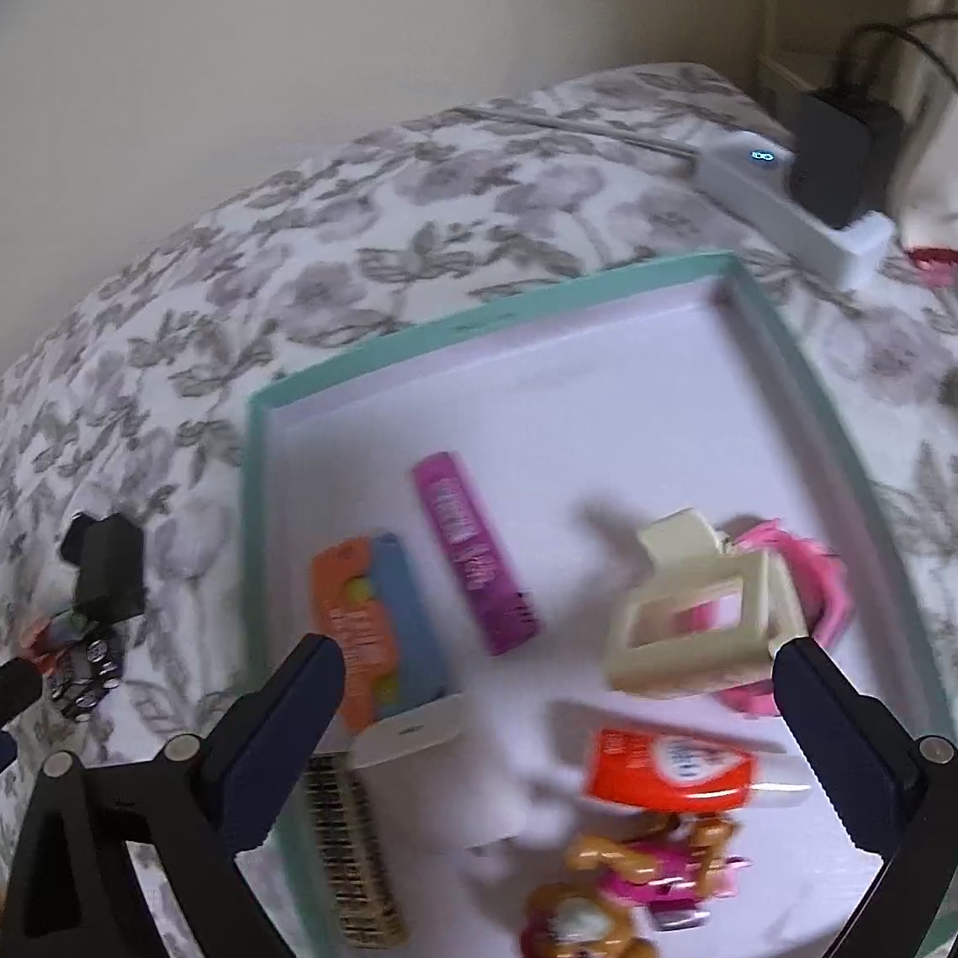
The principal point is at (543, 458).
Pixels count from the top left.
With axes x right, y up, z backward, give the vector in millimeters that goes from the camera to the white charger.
(-41, -72, -133)
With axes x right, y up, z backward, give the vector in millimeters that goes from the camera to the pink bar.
(-28, -24, -181)
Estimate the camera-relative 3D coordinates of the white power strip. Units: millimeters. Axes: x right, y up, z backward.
(120, 140, -216)
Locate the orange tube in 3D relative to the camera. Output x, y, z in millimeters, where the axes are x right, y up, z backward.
(33, -81, -133)
